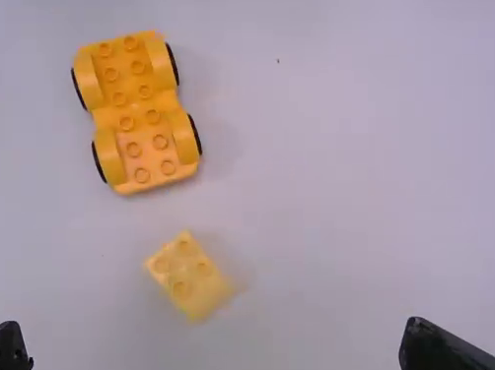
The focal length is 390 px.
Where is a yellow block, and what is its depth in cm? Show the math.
Pixel: (190, 276)
Edge pixels: (162, 247), (218, 308)
Size in pixels = √((218 - 162)² + (308 - 247)²) = 83 px
Physical size ≈ 4.8 cm
Depth = focal length × physical size / size in pixels = 390 × 4.8 / 83 = 22.6 cm
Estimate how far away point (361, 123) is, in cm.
25.7
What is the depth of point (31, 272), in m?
0.230
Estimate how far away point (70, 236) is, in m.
0.235
